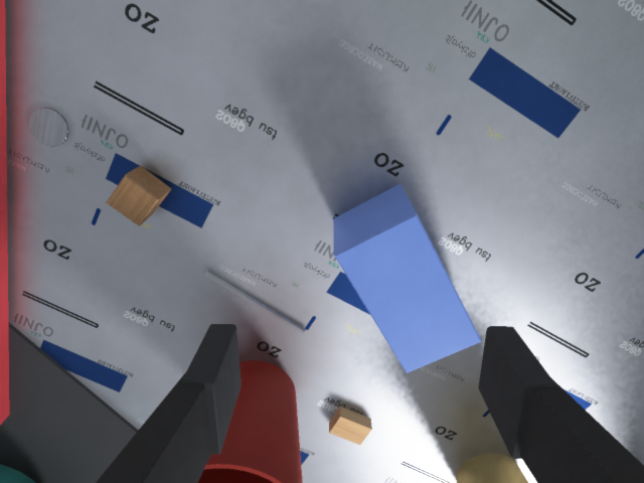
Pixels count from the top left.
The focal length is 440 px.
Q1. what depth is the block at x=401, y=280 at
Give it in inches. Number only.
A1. 9.1

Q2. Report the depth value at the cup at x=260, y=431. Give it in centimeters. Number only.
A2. 25.4

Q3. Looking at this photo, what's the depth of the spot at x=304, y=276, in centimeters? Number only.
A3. 29.4

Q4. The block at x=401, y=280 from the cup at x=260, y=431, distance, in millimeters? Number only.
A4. 121

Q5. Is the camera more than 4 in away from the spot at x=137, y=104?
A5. Yes

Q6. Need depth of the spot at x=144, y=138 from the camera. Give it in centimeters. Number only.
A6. 25.9

